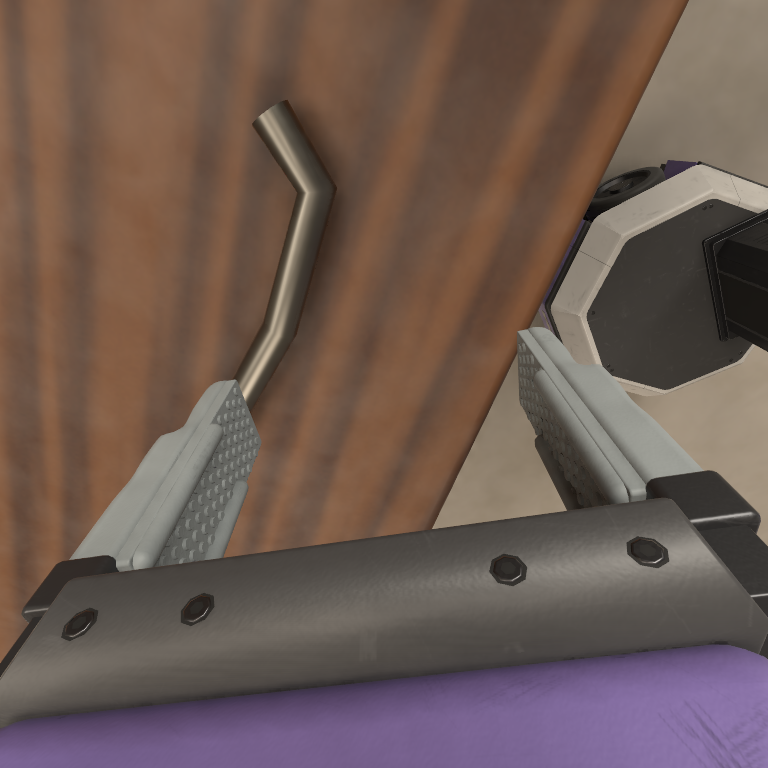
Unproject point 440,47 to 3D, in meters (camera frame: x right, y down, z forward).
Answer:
(0.030, -0.179, 0.233)

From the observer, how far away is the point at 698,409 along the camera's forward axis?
1363 mm

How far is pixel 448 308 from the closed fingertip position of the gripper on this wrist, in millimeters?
167

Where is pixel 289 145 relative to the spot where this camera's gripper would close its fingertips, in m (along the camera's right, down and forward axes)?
(-0.050, -0.130, 0.082)

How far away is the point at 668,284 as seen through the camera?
35.88 inches

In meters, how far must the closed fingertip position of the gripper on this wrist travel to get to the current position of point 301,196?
0.153

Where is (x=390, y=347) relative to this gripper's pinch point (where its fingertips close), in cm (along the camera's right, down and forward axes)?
(0.6, -2.9, 16.5)

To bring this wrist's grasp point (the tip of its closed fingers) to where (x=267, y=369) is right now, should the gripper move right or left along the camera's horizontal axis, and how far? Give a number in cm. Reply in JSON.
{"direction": "left", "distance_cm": 8.0}

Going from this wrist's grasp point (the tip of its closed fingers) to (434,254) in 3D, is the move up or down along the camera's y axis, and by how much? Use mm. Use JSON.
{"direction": "up", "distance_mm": 87}

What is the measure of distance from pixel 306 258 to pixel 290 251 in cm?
1.0

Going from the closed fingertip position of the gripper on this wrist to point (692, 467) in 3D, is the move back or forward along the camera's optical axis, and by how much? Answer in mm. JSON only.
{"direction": "back", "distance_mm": 74}

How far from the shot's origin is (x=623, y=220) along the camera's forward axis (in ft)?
2.876

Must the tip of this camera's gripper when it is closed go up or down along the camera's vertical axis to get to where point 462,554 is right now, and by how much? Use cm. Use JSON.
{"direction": "down", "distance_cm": 2.2}

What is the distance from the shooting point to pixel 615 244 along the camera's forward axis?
87.6cm

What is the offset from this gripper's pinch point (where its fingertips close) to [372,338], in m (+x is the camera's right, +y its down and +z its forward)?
(-0.007, -0.035, 0.162)

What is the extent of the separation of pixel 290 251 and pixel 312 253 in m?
0.013

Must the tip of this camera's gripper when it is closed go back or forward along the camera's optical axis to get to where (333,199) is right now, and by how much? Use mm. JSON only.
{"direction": "forward", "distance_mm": 105}

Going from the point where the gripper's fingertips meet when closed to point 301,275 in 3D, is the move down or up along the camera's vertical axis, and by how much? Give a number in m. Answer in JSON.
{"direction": "up", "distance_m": 0.069}

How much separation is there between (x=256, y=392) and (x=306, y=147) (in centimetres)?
16.2

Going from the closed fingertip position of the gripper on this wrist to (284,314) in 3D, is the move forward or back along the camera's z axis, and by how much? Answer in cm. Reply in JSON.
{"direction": "forward", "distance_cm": 12.9}
